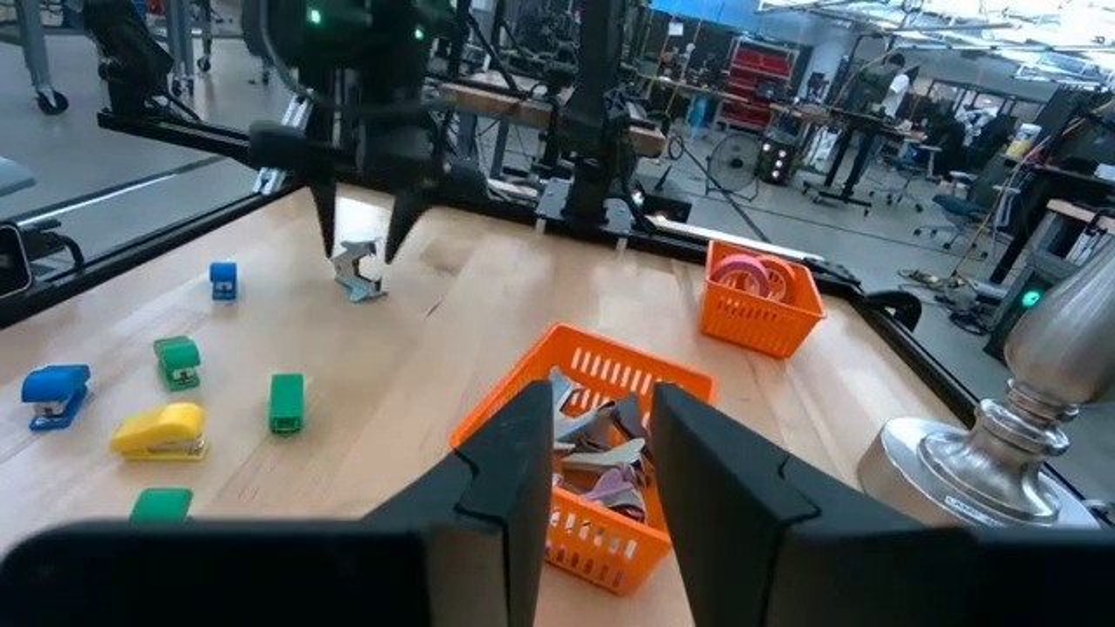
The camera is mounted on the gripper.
If I tell someone standing where the camera is to look right of the yellow stapler to find the pink tape roll at (737,272), is that correct advice? -> yes
To approach the yellow stapler from the side away from the red tape roll at (779,272), do I come in from the left or right, in the camera view? -> left
In 'the red tape roll at (779,272) is ___ the camera than the yellow stapler', which phrase, closer to or farther from, would make the sentence wrong? -> closer to
If the photo is cropped starting at the upper edge, would the yellow stapler be removed before the red tape roll at (779,272)? -> no
Rebuilding this photo as paper cutout layers, should the pink tape roll at (737,272) be placed in front of the yellow stapler? -> no
